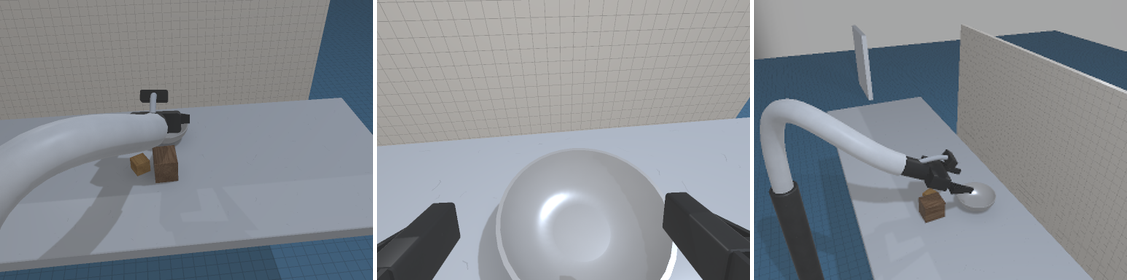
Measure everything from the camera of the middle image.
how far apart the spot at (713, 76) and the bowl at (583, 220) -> 22.4 in
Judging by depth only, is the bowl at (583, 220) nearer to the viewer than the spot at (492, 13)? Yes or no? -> Yes
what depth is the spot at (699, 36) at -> 17.8 in
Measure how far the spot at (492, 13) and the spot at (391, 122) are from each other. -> 14.8 in
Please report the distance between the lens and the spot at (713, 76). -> 20.8 in
